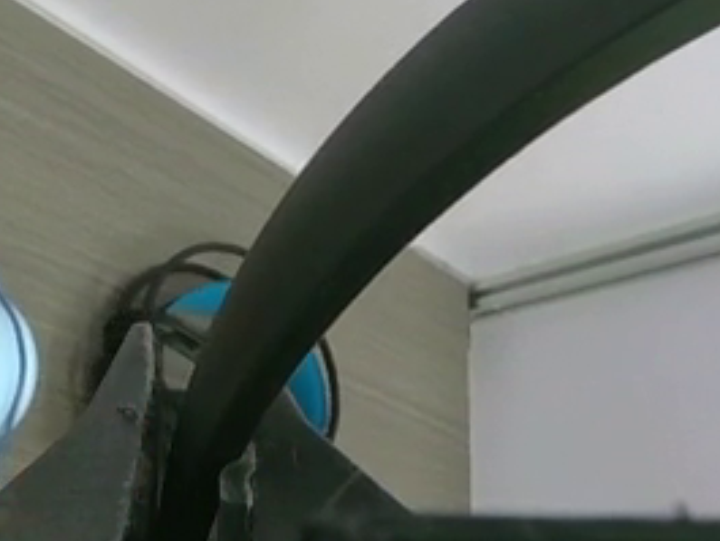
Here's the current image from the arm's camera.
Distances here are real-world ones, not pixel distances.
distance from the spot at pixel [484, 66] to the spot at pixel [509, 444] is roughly 91 cm
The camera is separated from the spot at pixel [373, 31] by 71 cm.
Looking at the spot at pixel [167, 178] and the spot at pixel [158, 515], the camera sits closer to the spot at pixel [158, 515].
